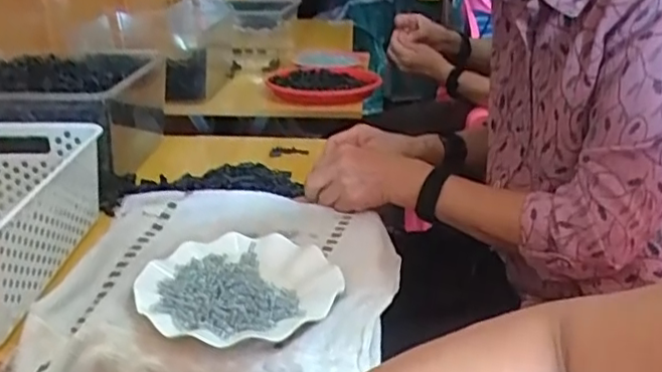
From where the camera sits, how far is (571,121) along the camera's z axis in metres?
0.658

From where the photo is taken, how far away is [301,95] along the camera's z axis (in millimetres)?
1251

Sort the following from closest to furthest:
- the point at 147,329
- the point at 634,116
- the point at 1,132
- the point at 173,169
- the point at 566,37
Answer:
the point at 147,329, the point at 634,116, the point at 566,37, the point at 1,132, the point at 173,169

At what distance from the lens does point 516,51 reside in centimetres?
84.0

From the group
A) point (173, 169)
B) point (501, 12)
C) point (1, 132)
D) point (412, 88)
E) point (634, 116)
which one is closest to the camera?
point (634, 116)

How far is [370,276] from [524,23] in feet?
1.171

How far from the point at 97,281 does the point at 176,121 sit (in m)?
0.746

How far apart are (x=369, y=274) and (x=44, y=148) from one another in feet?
1.375

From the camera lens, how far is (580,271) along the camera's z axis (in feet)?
2.203

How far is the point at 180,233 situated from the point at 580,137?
1.469 ft

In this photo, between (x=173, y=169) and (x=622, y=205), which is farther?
(x=173, y=169)

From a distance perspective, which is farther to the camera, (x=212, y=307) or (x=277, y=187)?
(x=277, y=187)

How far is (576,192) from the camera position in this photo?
65.4 cm

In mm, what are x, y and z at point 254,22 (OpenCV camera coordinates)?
(-227, -483, 1909)

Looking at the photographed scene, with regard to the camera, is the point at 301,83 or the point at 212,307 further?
the point at 301,83

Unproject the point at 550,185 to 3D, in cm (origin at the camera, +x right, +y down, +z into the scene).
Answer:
(24.3, -0.1, 71.4)

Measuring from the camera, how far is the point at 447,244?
842mm

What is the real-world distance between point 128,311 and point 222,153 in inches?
20.65

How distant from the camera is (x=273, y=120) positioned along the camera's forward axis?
4.183 feet

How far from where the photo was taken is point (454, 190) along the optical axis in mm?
716

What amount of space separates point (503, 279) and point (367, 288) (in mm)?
273

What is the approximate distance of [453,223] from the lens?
0.740m

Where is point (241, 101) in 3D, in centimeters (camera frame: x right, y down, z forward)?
(-18.0, -17.2, 130.5)
